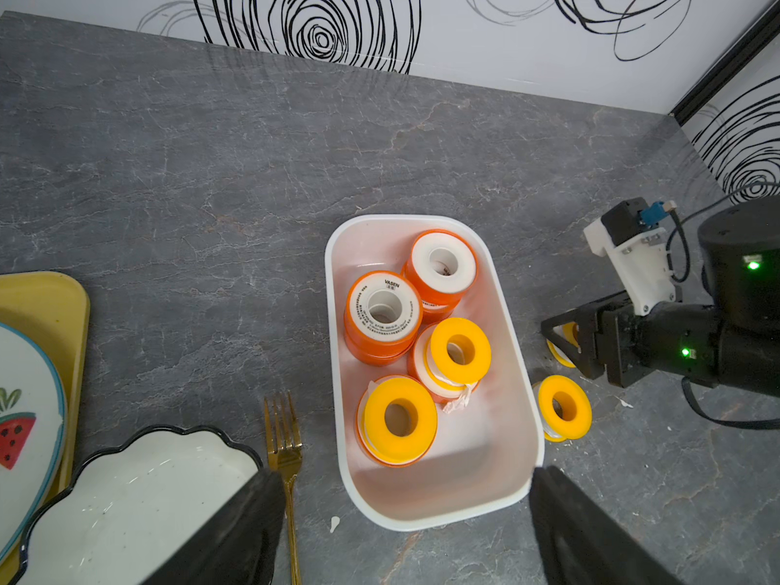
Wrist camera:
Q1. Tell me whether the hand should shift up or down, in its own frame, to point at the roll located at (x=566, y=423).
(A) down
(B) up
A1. (A) down

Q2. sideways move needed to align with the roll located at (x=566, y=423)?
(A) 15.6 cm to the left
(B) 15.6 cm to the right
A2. (B) 15.6 cm to the right

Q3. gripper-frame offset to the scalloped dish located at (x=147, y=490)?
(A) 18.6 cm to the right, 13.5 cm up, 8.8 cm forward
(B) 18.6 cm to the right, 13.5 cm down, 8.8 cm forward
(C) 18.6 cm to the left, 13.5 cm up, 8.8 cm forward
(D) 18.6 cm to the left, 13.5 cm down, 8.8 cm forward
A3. (D) 18.6 cm to the left, 13.5 cm down, 8.8 cm forward

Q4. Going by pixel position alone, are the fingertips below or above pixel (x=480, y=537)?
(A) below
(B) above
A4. (B) above

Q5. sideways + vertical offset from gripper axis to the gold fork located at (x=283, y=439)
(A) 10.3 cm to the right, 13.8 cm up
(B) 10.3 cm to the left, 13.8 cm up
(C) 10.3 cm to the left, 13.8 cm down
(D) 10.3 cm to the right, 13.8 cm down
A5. (C) 10.3 cm to the left, 13.8 cm down

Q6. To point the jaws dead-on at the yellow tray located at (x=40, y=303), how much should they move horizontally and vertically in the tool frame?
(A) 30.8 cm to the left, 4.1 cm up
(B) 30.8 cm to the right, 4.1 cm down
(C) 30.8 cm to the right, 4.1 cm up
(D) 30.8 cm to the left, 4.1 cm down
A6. (D) 30.8 cm to the left, 4.1 cm down

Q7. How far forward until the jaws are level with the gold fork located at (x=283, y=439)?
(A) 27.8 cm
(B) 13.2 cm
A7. (B) 13.2 cm

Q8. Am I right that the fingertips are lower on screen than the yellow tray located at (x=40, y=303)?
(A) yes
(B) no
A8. (A) yes

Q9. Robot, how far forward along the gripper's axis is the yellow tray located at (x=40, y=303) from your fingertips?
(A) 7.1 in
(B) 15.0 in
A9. (A) 7.1 in

